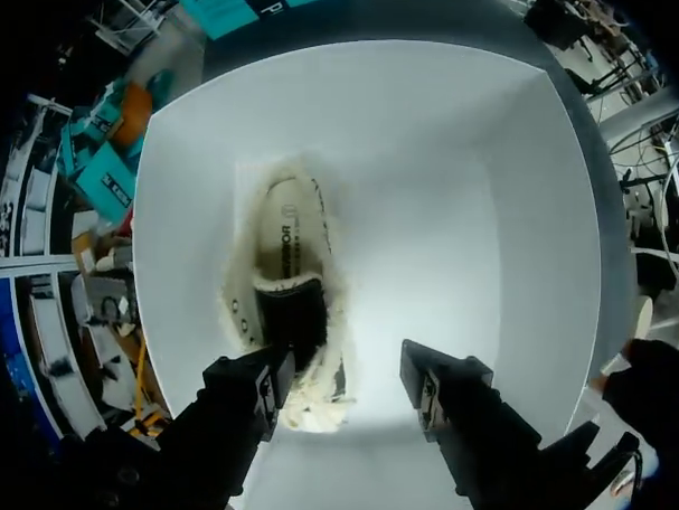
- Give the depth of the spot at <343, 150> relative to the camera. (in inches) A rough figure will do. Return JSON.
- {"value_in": 9}
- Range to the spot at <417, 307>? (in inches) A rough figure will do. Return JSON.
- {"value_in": 9}
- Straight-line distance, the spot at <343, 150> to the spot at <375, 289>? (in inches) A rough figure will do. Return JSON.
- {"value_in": 6}
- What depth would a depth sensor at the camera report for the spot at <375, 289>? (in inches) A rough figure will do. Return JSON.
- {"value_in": 9}
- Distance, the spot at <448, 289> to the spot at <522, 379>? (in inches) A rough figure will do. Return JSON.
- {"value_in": 5}
